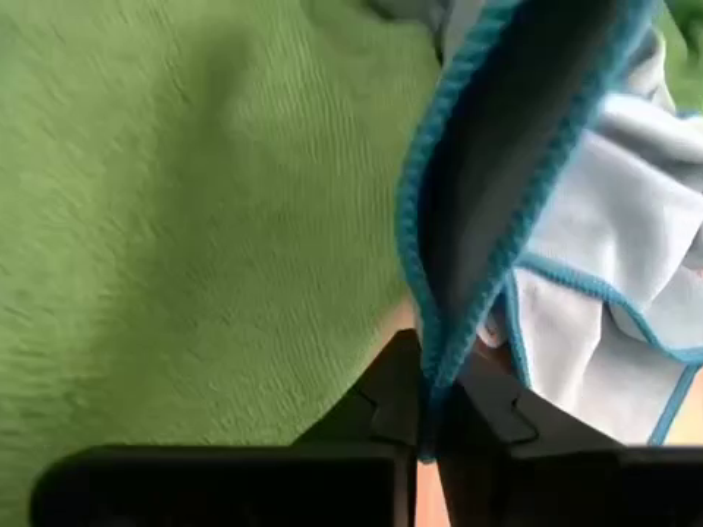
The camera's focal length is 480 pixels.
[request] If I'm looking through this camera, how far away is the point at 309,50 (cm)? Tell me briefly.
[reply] The depth of the point at 309,50 is 14.1 cm.
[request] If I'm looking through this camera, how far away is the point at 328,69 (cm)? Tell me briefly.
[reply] The depth of the point at 328,69 is 14.2 cm.
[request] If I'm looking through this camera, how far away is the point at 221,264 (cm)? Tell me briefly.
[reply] The depth of the point at 221,264 is 11.0 cm.
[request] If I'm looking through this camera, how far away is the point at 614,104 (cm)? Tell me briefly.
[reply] The depth of the point at 614,104 is 19.8 cm.
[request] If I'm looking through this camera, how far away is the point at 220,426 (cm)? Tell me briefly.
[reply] The depth of the point at 220,426 is 9.8 cm.
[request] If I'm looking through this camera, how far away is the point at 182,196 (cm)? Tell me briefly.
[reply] The depth of the point at 182,196 is 11.1 cm.
